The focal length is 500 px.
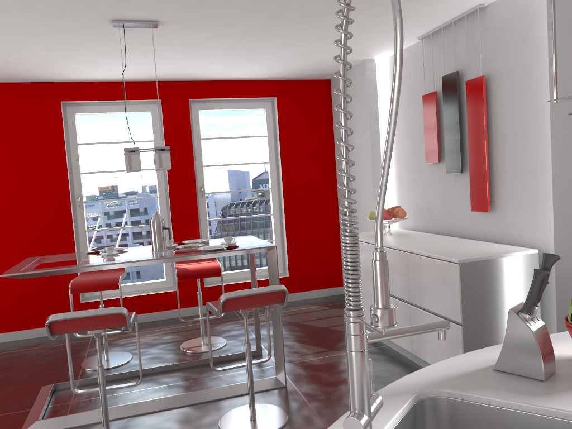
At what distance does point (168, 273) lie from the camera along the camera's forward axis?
558 cm

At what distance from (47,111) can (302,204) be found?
2905 millimetres

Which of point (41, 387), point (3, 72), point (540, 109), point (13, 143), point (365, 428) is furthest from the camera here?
point (13, 143)

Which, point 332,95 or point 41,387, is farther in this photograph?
point 332,95

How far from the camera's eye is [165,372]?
12.8ft

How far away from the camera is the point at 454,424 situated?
4.15ft

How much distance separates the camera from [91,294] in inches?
211

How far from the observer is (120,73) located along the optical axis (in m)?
4.89

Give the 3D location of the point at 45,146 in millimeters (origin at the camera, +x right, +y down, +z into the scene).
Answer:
(-2456, -699, 5060)

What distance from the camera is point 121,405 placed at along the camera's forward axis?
324cm

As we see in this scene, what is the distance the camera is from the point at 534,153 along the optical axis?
3277 mm

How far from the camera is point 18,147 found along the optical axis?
4990 millimetres

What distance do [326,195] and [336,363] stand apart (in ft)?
8.32

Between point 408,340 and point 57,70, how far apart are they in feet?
12.8

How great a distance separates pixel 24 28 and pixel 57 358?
2.76 meters

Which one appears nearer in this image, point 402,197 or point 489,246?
point 489,246

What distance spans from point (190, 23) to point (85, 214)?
105 inches

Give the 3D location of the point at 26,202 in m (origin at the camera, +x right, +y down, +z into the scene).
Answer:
(-2.64, -0.12, 5.03)

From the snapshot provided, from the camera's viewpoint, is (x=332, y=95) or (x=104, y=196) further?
(x=332, y=95)

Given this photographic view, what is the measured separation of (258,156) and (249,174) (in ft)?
0.76

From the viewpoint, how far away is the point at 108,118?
17.5 feet

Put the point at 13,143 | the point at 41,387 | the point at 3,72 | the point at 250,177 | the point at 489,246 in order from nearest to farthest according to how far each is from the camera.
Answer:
the point at 489,246 → the point at 41,387 → the point at 3,72 → the point at 13,143 → the point at 250,177

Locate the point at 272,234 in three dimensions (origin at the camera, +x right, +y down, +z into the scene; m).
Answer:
(-0.16, 0.24, 5.93)
